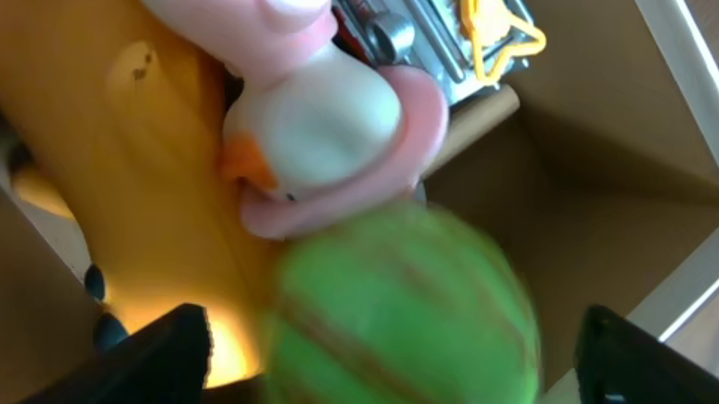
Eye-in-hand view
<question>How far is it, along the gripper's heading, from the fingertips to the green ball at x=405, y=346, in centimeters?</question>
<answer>0.8 centimeters.</answer>
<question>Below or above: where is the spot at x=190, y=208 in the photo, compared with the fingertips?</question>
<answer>Above.</answer>
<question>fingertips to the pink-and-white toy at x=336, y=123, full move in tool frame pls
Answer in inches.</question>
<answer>Left: 0.4 inches; up: 1.0 inches; forward: 1.7 inches.</answer>
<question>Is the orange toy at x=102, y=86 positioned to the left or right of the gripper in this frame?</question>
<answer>Left.</answer>
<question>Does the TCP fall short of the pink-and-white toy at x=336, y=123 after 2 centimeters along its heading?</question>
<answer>Yes.</answer>
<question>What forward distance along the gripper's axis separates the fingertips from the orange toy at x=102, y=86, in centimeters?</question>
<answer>4.4 centimeters.</answer>
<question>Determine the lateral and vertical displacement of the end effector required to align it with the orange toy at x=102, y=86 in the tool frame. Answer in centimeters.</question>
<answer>Left: 6.9 centimeters; up: 3.6 centimeters.</answer>
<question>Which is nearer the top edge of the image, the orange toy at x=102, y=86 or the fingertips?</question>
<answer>The orange toy at x=102, y=86.</answer>
